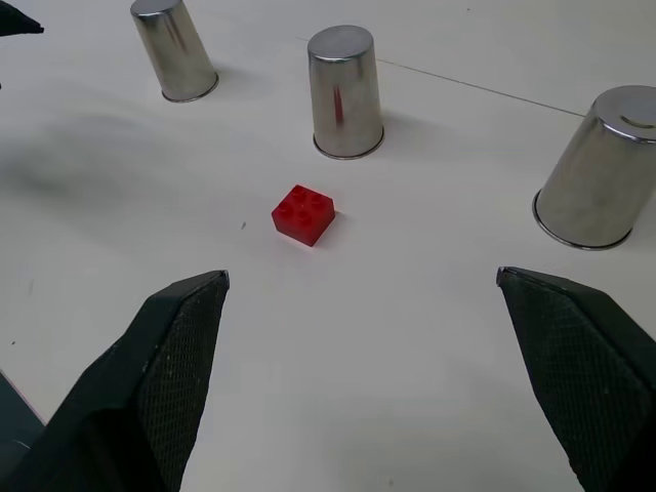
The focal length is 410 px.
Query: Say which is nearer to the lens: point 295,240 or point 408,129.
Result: point 295,240
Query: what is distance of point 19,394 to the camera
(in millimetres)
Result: about 241 millimetres
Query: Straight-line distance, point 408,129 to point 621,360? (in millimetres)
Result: about 295 millimetres
